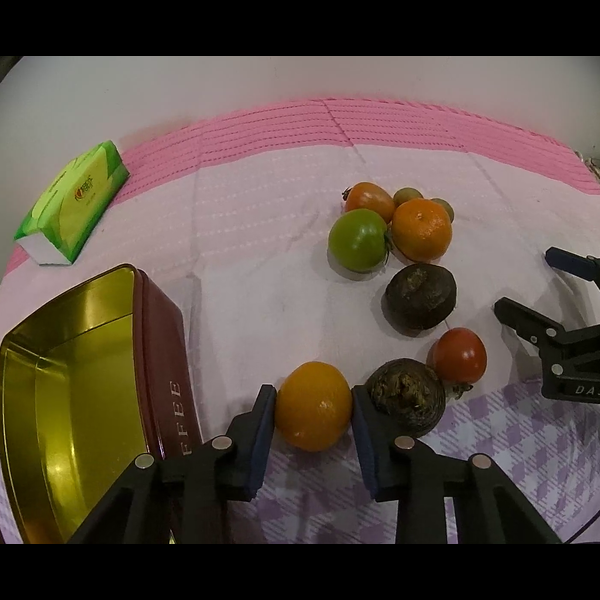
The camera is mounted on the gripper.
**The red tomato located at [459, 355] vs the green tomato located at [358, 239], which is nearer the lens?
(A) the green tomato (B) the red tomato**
(B)

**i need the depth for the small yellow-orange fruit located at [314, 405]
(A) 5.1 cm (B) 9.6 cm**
(B)

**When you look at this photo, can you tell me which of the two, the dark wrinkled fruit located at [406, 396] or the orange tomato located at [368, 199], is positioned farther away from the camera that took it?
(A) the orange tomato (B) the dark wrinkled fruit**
(A)

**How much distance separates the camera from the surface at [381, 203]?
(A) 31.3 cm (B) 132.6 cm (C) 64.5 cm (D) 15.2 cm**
(D)

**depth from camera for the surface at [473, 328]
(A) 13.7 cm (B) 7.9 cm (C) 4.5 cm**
(A)

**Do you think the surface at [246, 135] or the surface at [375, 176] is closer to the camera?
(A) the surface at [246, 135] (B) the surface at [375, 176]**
(B)

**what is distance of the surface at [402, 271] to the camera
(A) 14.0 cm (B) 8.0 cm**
(A)

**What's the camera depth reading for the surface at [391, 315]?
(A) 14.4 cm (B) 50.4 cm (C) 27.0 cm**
(A)

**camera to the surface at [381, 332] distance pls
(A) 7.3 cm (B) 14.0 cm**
(B)

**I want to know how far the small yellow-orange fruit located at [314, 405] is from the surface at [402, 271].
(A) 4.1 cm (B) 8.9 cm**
(B)

